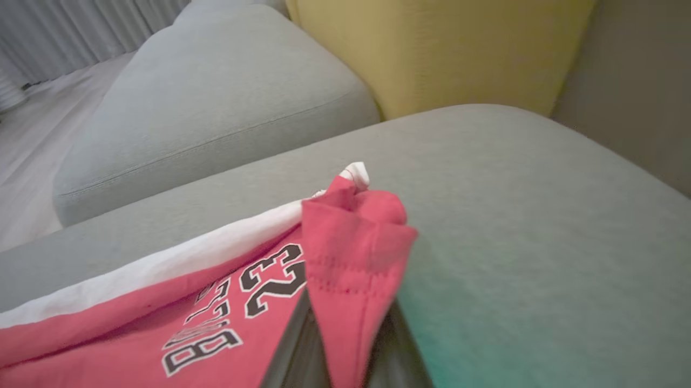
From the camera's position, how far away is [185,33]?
0.828 meters

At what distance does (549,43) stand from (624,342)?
434 mm

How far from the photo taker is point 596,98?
1.363 ft

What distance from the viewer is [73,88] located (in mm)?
2081

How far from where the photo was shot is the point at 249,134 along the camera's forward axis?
0.419m

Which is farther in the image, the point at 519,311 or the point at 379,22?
the point at 379,22

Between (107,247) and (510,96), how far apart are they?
54.8 cm

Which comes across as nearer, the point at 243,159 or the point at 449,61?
the point at 449,61

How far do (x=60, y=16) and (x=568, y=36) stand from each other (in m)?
3.880

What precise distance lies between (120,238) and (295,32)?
0.686 m

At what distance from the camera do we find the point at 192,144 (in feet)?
1.322

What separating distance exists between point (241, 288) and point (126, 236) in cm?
16.5

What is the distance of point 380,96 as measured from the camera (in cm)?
47.3

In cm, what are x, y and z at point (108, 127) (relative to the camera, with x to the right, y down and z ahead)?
(-39.9, -14.7, 43.3)

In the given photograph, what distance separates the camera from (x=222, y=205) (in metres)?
0.228

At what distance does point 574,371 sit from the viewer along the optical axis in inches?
4.56

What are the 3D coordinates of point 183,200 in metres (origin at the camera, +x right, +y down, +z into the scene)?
(-0.150, -0.014, 0.245)

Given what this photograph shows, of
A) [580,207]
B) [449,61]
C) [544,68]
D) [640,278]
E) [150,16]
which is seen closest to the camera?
[640,278]

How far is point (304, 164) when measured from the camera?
0.259 m

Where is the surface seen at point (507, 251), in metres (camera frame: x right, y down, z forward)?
(0.098, 0.022, 0.160)

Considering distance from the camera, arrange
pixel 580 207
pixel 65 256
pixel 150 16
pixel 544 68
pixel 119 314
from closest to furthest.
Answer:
pixel 119 314 → pixel 580 207 → pixel 65 256 → pixel 544 68 → pixel 150 16

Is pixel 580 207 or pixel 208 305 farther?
pixel 580 207

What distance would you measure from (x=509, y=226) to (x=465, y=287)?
58 mm
